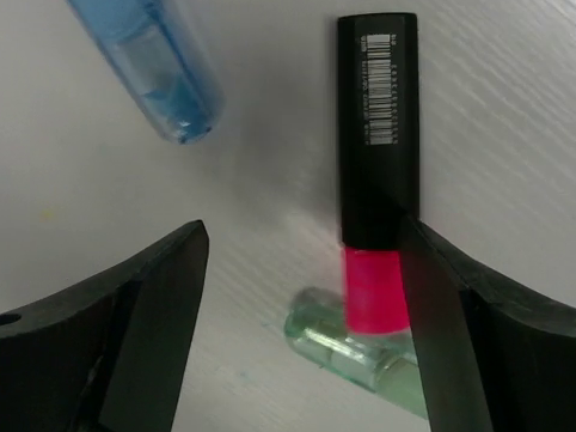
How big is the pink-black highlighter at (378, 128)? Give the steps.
Real size ≈ 10.8 cm
Edges: (376, 13), (382, 334)
Size in pixels = sqrt((382 - 376)^2 + (334 - 13)^2) = 321 px
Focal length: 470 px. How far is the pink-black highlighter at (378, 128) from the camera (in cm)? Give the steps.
Depth = focal length * real size / size in pixels = 470 * 10.8 / 321 = 15.8 cm
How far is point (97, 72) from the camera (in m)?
0.17
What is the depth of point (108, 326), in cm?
8.1
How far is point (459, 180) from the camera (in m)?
0.16
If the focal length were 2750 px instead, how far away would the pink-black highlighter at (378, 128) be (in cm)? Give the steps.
Depth = focal length * real size / size in pixels = 2750 * 10.8 / 321 = 92.5 cm
